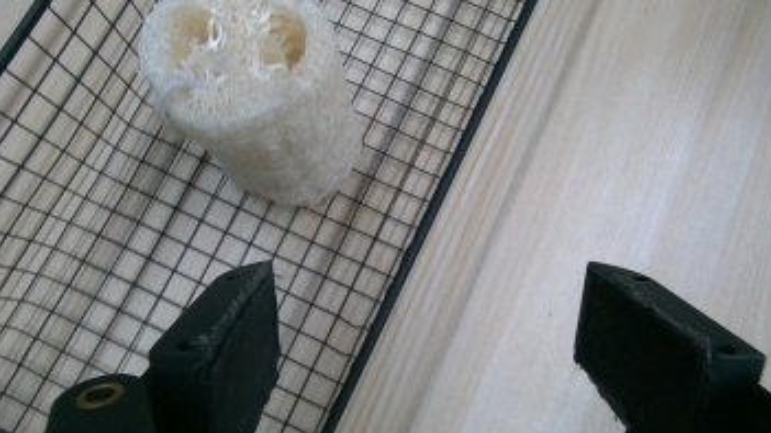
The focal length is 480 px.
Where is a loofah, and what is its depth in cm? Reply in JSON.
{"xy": [251, 93], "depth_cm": 14.1}
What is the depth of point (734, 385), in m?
0.066
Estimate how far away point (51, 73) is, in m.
0.231
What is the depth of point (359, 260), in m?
0.221
